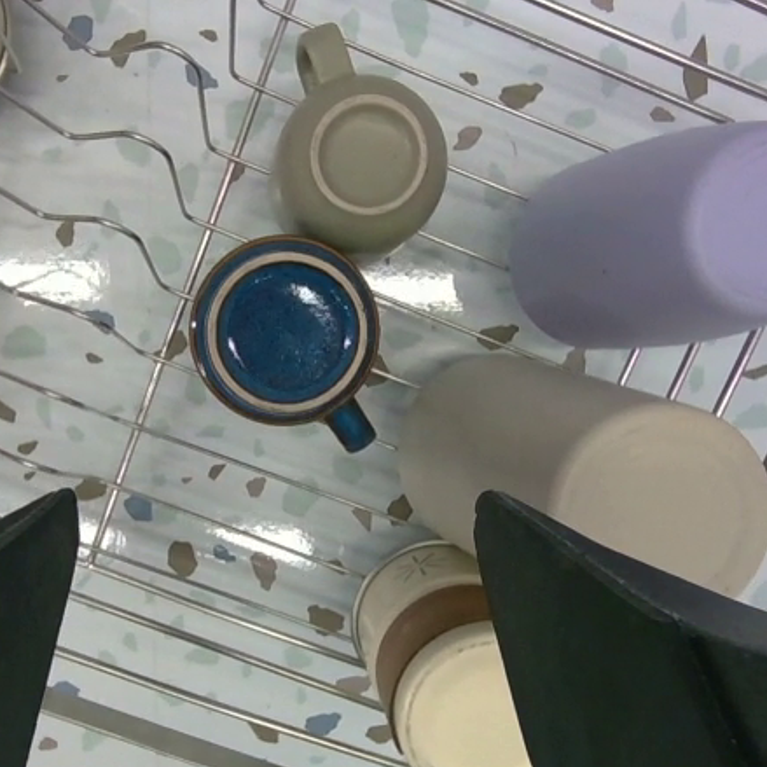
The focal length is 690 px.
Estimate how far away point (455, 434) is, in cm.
24.5
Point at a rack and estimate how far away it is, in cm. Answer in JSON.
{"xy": [145, 163], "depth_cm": 31.0}
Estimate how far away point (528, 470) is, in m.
0.188
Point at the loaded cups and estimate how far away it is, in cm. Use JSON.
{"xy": [652, 224], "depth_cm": 19.7}
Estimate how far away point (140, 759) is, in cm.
35.6
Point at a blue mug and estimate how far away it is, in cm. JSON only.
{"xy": [285, 329], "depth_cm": 21.4}
